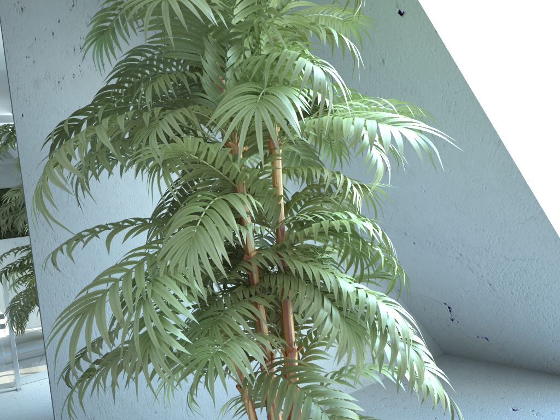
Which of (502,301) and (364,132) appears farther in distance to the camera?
(502,301)

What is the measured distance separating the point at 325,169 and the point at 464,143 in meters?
0.82

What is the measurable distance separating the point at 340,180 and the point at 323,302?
31 cm

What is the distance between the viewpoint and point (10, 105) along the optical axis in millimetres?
1879

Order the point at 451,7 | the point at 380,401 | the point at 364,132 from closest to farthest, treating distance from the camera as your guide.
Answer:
the point at 364,132 → the point at 451,7 → the point at 380,401

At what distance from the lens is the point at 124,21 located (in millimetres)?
1351

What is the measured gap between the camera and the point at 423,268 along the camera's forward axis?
2541 mm

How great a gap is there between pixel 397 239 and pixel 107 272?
1.85m

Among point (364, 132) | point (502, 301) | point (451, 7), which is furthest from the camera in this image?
point (502, 301)

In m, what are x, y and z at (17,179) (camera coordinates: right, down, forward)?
(-1.01, -0.12, 1.87)

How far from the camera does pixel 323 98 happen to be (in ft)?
2.43

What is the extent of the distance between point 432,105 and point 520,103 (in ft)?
1.08

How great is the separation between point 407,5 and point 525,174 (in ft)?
2.43

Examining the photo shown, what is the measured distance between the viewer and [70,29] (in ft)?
6.59

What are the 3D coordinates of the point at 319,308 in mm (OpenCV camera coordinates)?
(79, 198, 979)

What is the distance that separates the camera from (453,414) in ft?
4.03

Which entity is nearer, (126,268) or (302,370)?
(126,268)

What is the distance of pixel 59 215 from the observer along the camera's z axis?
1926mm

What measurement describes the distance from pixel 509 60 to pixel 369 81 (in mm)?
502

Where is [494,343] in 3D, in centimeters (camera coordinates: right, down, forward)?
(117, 72, 264)

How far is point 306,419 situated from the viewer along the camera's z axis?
935 mm

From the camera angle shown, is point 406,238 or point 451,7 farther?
point 406,238

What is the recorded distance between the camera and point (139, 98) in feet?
3.38
